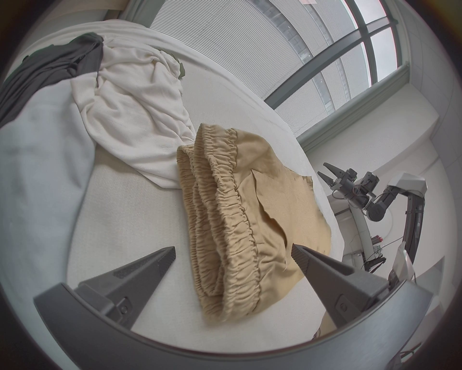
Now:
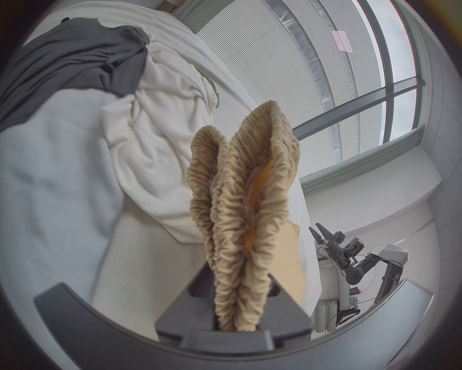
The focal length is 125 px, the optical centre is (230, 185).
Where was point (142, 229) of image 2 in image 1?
[118, 178]
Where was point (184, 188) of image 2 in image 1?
[157, 135]
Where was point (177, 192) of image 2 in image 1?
[150, 140]
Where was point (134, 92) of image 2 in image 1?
[97, 71]
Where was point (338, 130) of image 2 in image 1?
[323, 80]
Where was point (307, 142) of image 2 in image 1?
[295, 98]
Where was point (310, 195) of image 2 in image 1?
[311, 152]
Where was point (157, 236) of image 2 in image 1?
[134, 183]
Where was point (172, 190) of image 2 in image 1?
[143, 137]
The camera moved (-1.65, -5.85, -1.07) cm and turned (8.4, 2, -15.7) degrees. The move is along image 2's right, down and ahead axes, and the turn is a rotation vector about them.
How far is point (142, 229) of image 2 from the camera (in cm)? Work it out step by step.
Same point in image 1: (118, 178)
Lens distortion: too large to triangulate
Depth by eye ≈ 9.2 cm
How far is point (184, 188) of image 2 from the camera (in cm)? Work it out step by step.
Same point in image 1: (157, 135)
Lens distortion: too large to triangulate
Depth by eye ≈ 13.0 cm
